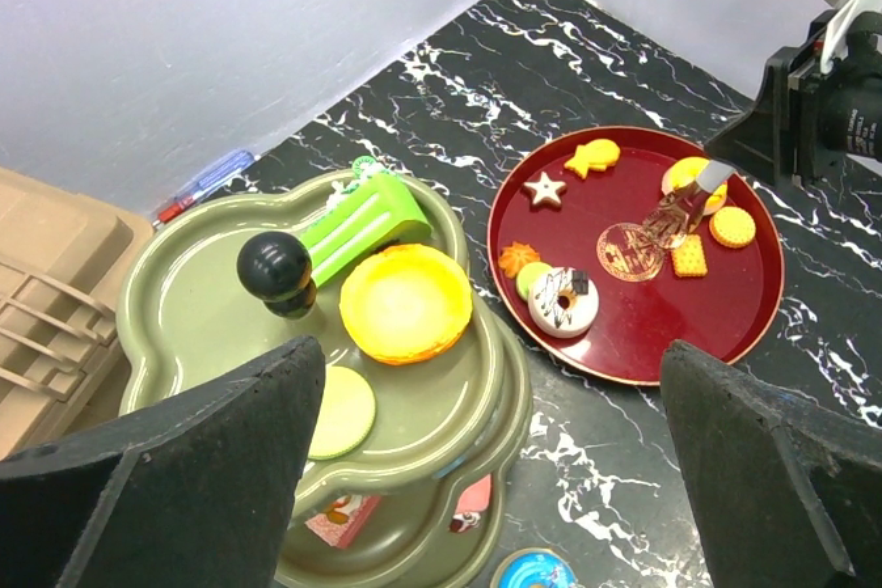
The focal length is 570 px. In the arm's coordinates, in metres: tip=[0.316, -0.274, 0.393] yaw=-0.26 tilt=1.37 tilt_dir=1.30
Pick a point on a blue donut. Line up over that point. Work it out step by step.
Blue donut: at (535, 561)
Where the gripper would land: (476, 486)
Gap right in the image: about 0.049 m
Gap up in the image: about -0.040 m
Image right, in the arm's axes = (cos(yaw), sin(yaw)) = (cos(-0.26), sin(-0.26)) = (0.966, -0.257)
Image up, in the arm's axes = (-sin(yaw), cos(yaw)) = (0.257, 0.966)
Move = gap right * image right + gap up * image up = 0.049 * (0.966, -0.257) + (-0.040) * (0.257, 0.966) = (0.037, -0.051) m
New position = tip + move = (0.316, -0.274) + (0.037, -0.051) = (0.353, -0.325) m
Length of the move = sqrt(0.037^2 + (-0.051)^2) = 0.063 m
Lined up before the move (within 0.02 m)? 0.063 >= 0.02, so no
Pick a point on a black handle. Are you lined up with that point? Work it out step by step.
Black handle: at (271, 263)
Where the gripper would land: (476, 486)
Gap right in the image: about -0.086 m
Gap up in the image: about 0.057 m
Image right, in the arm's axes = (cos(yaw), sin(yaw)) = (cos(-0.26), sin(-0.26)) = (0.966, -0.257)
Image up, in the arm's axes = (-sin(yaw), cos(yaw)) = (0.257, 0.966)
Move = gap right * image right + gap up * image up = -0.086 * (0.966, -0.257) + 0.057 * (0.257, 0.966) = (-0.068, 0.077) m
New position = tip + move = (0.316, -0.274) + (-0.068, 0.077) = (0.248, -0.197) m
Length of the move = sqrt((-0.068)^2 + 0.077^2) = 0.103 m
Lined up (within 0.02 m)? 0.103 >= 0.02, so no
